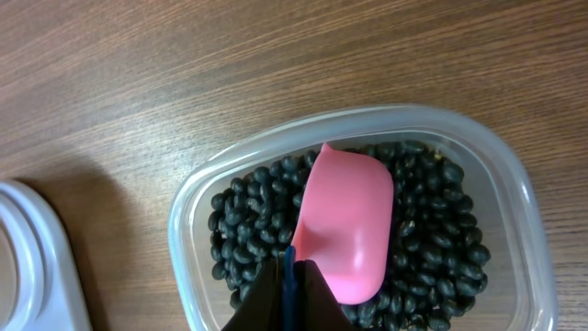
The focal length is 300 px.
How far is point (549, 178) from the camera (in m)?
0.16
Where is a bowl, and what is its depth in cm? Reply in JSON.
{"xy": [499, 188], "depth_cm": 11.1}
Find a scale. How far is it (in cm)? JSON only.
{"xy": [41, 297], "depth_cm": 25.4}
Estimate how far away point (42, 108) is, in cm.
27.3
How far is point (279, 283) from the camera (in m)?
0.08
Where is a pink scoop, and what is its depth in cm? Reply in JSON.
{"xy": [342, 234], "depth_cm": 12.5}
